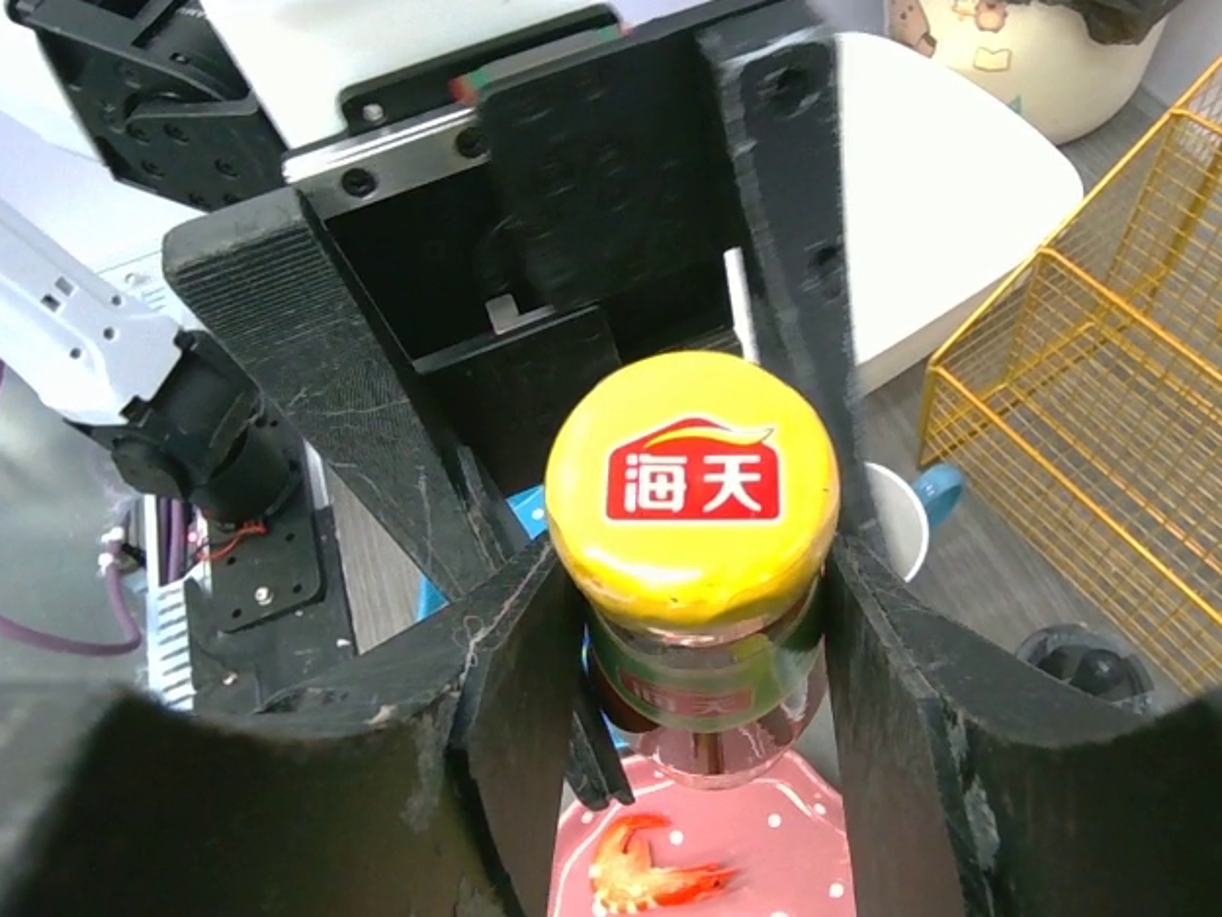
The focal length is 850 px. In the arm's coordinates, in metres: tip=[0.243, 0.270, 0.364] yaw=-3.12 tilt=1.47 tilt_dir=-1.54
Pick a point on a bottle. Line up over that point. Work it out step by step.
Bottle: at (691, 472)
Spot straight below the gripper: (776, 853)
Error right in the image ≈ 0.005 m (measured parallel to the ground, though from here the point appears left of the landing spot)
Error up in the image ≈ -0.019 m (measured parallel to the ground, though from here the point appears above the landing spot)
Image right, in the arm's axes = (cos(yaw), sin(yaw)) = (cos(-3.12), sin(-3.12)) = (-1.000, -0.022)
Image up, in the arm's axes = (-sin(yaw), cos(yaw)) = (0.022, -1.000)
Move = error right · image right + error up · image up = 0.005 · (-1.000, -0.022) + (-0.019) · (0.022, -1.000) = (-0.005, 0.019) m
Goal = tip + move = (0.243, 0.270) + (-0.005, 0.019) = (0.238, 0.289) m
Distance to move = √((-0.005)² + 0.019²) = 0.01965 m
Lined up before moving (within 0.02 m)? 0.01965 < 0.02, so yes
